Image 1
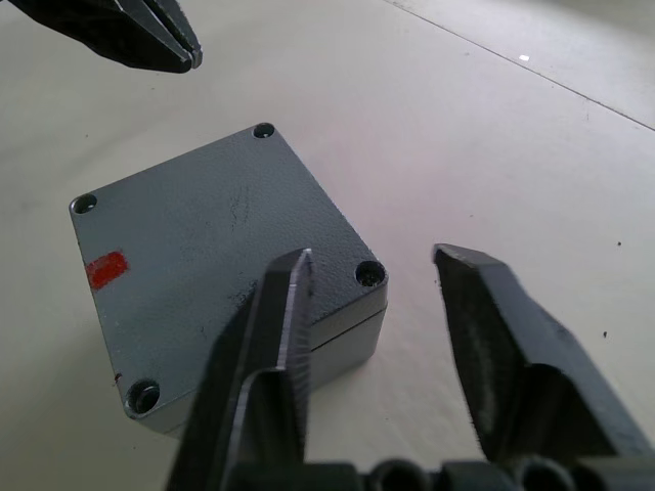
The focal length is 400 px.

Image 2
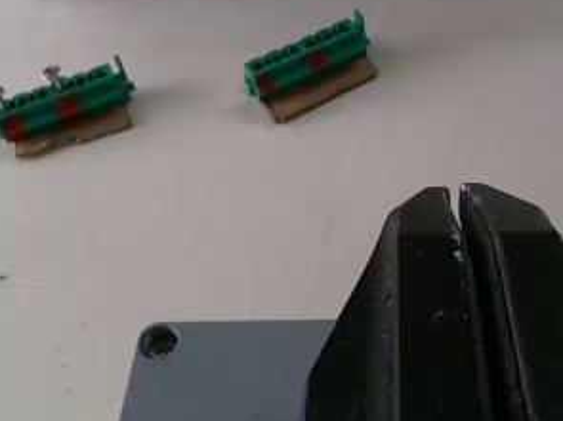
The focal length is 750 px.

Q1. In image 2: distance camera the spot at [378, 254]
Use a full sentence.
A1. The z-distance from the camera to the spot at [378, 254] is 78 millimeters.

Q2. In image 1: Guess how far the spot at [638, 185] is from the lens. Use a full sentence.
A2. The distance from the camera to the spot at [638, 185] comes out to 189 millimeters.

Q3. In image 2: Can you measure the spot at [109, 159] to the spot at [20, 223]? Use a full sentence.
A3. In the real scene, the spot at [109, 159] and the spot at [20, 223] are separated by 36 millimeters, point to point.

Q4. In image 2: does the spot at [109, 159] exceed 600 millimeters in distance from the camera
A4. No

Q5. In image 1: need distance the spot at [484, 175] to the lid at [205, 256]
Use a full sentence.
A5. The real-world distance between the spot at [484, 175] and the lid at [205, 256] is approximately 144 millimeters.

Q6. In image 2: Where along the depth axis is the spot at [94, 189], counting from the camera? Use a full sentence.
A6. Looking through the camera, the spot at [94, 189] is about 265 millimeters away.

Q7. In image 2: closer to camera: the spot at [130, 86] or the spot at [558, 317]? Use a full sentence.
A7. In the depth comparison of the spot at [130, 86] and the spot at [558, 317], the closer one is the spot at [558, 317].

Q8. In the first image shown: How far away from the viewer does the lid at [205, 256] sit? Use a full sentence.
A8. The range from the camera to the lid at [205, 256] is 115 millimeters.

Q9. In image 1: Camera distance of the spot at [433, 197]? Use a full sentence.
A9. Along the camera's viewing axis, the spot at [433, 197] is 189 millimeters out.

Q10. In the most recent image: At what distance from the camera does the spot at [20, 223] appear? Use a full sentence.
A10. Along the camera's viewing axis, the spot at [20, 223] is 262 millimeters out.

